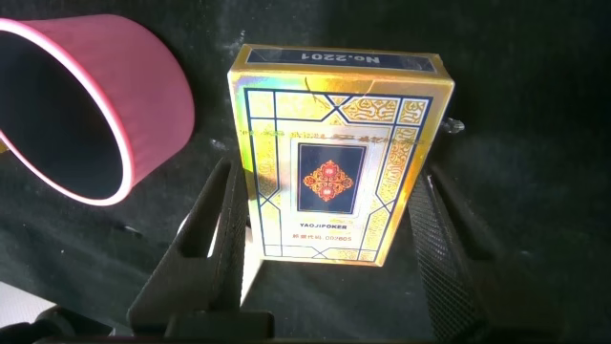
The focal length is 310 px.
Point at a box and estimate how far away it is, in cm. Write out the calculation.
Location: (334, 143)
Edges: (239, 151), (423, 160)
Size in the image = √((423 − 239)² + (160 − 151)²) = 184 px
True size ≈ 6.7 cm
Depth = focal length × true size ÷ size in the image = 310 × 6.7 ÷ 184 = 11.3 cm
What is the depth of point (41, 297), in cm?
44.5
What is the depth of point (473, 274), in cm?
8.2
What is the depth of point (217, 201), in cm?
10.9
